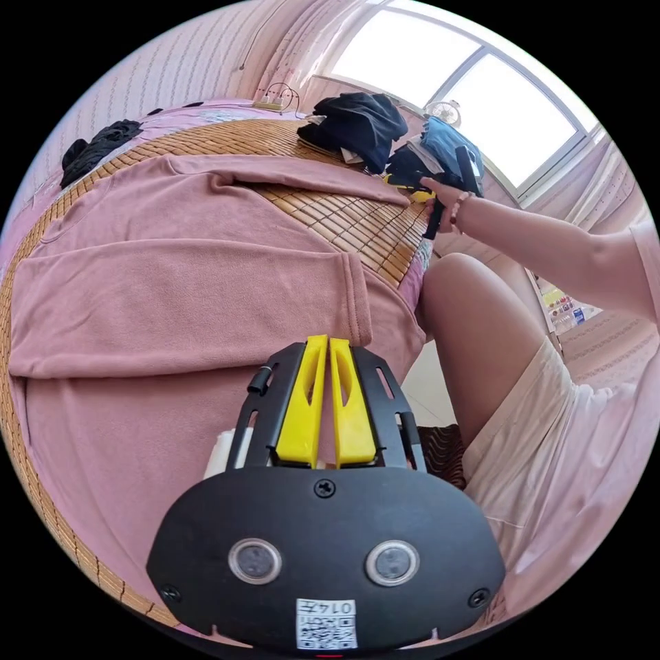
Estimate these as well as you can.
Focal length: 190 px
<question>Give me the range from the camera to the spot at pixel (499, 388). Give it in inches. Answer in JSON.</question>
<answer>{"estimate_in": 7.9}</answer>
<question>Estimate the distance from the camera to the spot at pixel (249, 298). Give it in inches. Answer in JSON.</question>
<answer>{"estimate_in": 6.3}</answer>
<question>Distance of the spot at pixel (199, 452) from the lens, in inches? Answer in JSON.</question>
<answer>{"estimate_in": 4.1}</answer>
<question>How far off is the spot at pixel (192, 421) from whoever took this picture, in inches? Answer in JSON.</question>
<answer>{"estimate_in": 4.5}</answer>
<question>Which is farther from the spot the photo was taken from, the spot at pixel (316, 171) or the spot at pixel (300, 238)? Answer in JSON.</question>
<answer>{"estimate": "spot at pixel (316, 171)"}</answer>
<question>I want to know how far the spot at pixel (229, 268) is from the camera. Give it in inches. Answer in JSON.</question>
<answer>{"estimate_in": 6.5}</answer>
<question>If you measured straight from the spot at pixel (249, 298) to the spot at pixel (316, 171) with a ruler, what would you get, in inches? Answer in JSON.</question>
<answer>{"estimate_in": 14.7}</answer>
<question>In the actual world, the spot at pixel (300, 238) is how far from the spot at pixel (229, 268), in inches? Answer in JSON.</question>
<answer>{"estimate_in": 3.8}</answer>
